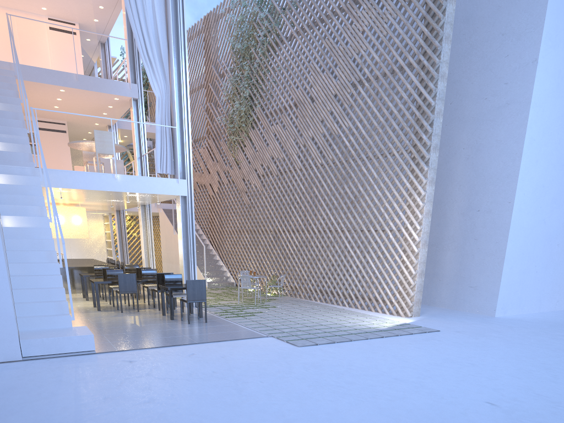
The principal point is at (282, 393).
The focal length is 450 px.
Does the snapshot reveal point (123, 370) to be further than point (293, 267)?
No

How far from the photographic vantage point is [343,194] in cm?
543

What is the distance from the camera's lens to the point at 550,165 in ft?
16.1

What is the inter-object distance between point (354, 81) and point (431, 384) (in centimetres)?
411

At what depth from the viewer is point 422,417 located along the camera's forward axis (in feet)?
7.14

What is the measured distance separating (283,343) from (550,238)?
3.75m

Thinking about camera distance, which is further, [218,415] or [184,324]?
[184,324]

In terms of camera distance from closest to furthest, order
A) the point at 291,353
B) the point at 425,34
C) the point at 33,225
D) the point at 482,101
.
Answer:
the point at 291,353 < the point at 33,225 < the point at 425,34 < the point at 482,101

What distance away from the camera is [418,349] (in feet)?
11.7

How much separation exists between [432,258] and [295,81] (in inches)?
114

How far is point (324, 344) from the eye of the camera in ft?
12.0

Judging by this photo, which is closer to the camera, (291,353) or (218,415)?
(218,415)

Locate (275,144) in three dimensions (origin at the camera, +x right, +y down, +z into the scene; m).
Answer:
(-0.09, -3.46, 6.29)

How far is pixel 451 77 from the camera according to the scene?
522 centimetres

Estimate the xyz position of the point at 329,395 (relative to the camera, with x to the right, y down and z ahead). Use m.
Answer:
(0.26, 0.01, 2.47)

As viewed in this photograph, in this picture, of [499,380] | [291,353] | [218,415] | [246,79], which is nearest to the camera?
[218,415]

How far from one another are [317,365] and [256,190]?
481 cm

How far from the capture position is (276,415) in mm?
2173

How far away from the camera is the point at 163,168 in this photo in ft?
16.2

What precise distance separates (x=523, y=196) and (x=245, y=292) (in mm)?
3883

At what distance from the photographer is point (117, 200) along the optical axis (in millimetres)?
5887

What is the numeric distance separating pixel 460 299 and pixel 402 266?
1.10 meters

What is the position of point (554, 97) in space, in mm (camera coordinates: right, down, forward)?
(2790, -3031, 4632)
